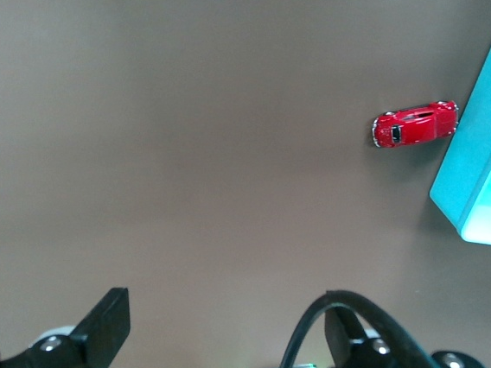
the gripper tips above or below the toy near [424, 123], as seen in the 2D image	below
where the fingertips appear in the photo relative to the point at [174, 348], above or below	above
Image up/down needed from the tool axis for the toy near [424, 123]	up
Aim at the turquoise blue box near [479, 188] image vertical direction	up
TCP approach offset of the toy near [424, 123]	23cm
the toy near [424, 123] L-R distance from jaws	right: 21cm
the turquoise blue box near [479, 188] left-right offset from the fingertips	right: 26cm
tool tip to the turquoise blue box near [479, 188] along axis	20cm
